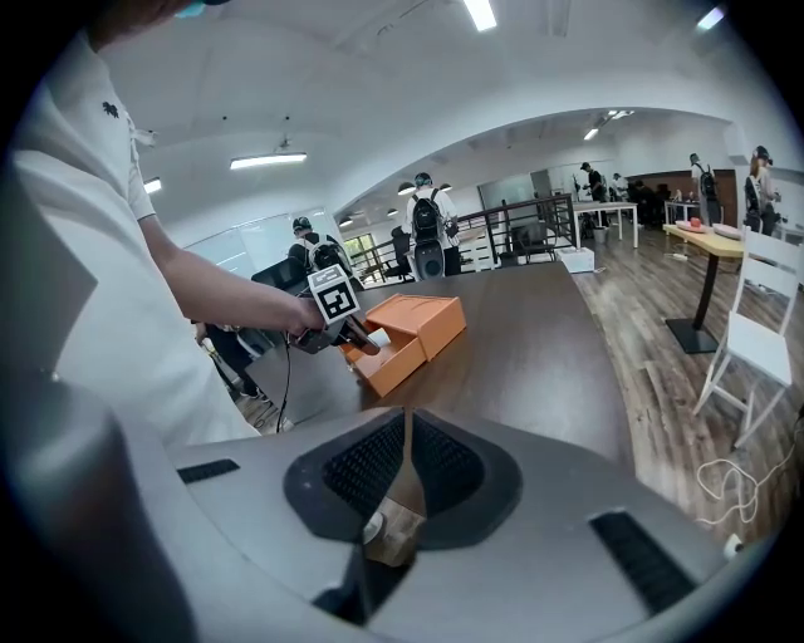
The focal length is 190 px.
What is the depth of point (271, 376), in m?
0.609
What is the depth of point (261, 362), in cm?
78.8
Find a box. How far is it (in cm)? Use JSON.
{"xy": [420, 324], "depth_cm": 37.5}
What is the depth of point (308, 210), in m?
3.946
